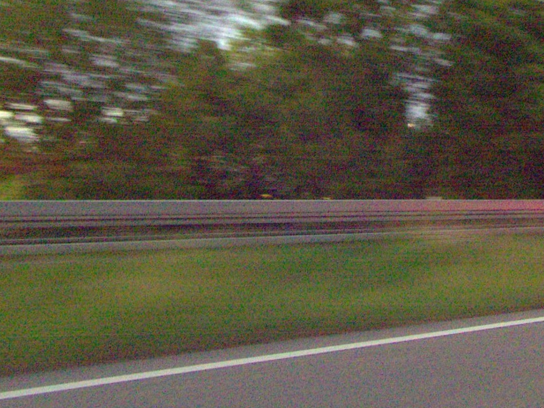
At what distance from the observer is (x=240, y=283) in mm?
7113

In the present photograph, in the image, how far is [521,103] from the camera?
24796 millimetres

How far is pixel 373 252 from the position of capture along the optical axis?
9087 millimetres

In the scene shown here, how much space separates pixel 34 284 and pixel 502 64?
2361cm

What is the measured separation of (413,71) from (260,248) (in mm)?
15606

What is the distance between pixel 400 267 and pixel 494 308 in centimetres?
182

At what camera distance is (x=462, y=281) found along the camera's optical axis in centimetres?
766

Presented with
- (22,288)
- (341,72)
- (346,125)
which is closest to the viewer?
(22,288)

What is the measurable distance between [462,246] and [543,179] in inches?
948

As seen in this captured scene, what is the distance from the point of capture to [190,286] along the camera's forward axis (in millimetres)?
6890

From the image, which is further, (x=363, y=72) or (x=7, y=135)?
(x=363, y=72)

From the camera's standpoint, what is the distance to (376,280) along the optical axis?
8117 millimetres

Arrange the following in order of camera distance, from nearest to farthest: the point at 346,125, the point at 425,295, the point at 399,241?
the point at 425,295, the point at 399,241, the point at 346,125

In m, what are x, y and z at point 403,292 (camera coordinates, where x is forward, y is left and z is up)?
(7.36, -1.60, -1.02)

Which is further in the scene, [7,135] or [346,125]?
[346,125]

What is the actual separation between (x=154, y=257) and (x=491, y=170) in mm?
24208

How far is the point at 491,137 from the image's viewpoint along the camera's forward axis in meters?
28.1

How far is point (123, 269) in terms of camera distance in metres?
7.12

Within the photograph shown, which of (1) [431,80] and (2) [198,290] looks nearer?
(2) [198,290]

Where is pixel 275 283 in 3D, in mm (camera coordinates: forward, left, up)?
(7286, -50, -893)

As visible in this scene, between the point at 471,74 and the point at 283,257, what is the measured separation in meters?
17.3

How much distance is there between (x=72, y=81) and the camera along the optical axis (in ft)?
70.4

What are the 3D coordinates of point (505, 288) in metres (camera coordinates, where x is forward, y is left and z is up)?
(7.39, -2.88, -1.01)
